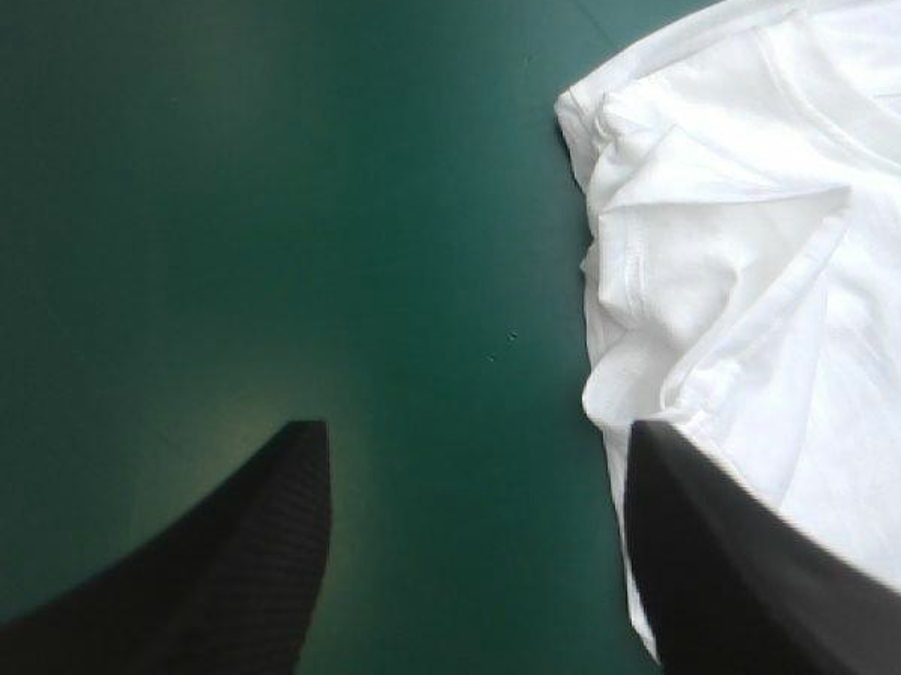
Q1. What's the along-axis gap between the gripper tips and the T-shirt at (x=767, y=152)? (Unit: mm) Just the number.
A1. 221

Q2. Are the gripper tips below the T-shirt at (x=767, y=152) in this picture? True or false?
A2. true

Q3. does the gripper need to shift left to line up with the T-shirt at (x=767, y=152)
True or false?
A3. false

